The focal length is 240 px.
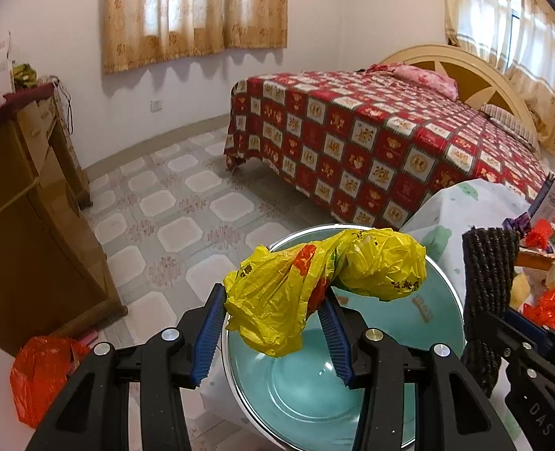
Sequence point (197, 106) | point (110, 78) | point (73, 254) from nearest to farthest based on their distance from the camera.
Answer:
point (73, 254) → point (110, 78) → point (197, 106)

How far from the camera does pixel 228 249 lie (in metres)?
0.986

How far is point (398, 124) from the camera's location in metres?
0.573

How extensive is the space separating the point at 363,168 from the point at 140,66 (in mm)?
1482

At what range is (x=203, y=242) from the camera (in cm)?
100.1

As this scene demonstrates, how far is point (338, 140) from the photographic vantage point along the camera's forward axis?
0.746m

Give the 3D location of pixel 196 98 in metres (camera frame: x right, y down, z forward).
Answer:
(-0.624, -0.996, 1.610)

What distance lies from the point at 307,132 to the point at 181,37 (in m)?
1.237

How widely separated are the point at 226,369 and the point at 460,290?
0.225 meters

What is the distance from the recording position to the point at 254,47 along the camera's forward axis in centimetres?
157.2

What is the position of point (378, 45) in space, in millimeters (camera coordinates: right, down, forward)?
(1121, -1965, 1892)

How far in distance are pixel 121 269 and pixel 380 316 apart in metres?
0.994

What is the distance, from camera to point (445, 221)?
255mm

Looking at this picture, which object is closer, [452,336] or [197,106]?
[452,336]

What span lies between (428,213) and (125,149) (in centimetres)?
181.5

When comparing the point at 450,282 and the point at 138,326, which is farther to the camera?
the point at 138,326

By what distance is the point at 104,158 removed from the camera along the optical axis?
1.344 meters

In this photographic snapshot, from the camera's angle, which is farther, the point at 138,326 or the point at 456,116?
the point at 456,116

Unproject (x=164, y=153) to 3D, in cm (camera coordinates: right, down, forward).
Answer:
(-82.6, -53.7, 157.2)

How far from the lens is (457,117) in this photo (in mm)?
868

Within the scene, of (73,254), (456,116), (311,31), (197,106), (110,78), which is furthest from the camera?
(311,31)

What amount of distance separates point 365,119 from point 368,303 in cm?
55.3

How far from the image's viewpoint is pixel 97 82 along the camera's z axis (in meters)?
0.988
